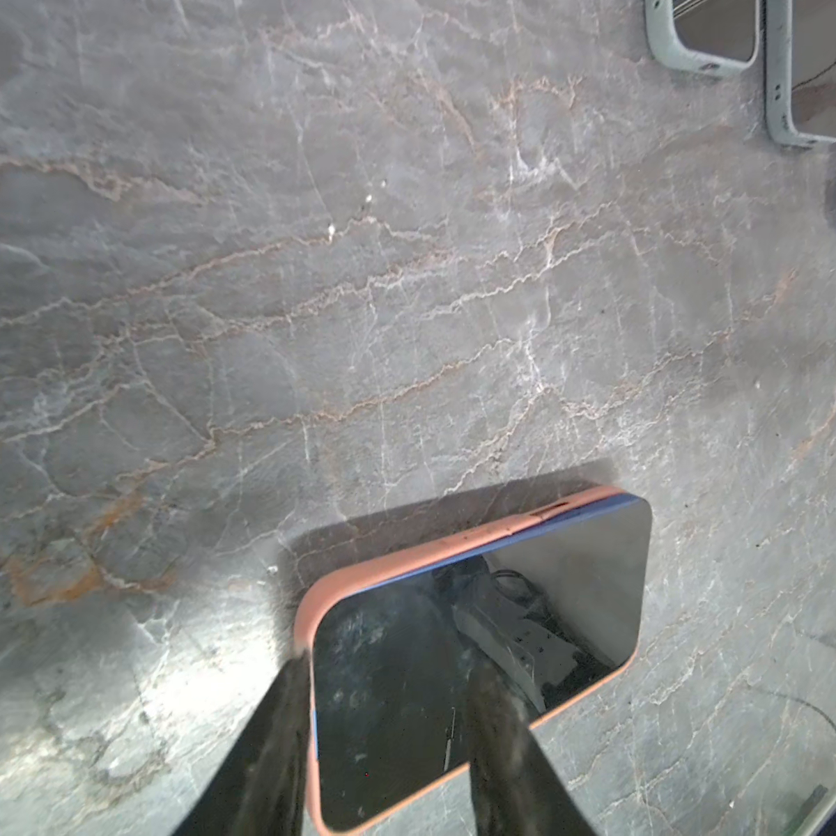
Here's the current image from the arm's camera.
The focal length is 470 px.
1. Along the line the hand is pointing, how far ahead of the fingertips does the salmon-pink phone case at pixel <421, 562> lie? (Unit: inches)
approximately 1.6in
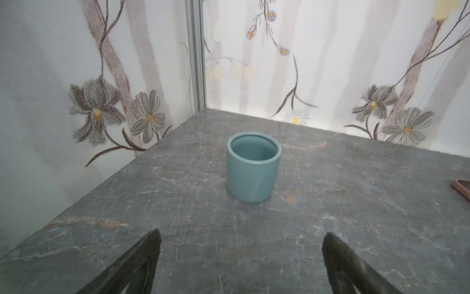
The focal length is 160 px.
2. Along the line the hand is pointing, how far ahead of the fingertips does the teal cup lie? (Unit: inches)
approximately 4.1in
